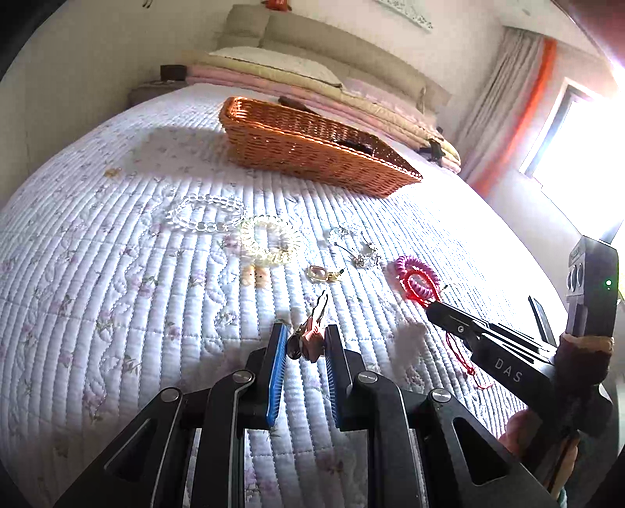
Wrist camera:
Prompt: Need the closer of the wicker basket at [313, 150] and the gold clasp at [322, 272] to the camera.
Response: gold clasp

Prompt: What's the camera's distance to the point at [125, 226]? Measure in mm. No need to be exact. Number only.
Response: 147

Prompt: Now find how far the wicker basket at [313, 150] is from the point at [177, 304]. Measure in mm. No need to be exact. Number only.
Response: 208

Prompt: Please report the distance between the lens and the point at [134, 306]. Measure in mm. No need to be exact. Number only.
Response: 114

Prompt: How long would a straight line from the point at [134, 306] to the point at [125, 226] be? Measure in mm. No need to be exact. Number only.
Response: 76

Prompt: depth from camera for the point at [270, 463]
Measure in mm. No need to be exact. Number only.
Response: 88

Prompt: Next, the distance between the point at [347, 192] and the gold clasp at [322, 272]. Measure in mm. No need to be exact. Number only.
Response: 172

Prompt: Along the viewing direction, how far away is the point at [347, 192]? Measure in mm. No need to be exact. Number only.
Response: 315

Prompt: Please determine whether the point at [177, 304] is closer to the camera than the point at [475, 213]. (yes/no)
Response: yes

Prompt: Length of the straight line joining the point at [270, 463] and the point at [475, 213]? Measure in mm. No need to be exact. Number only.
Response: 868

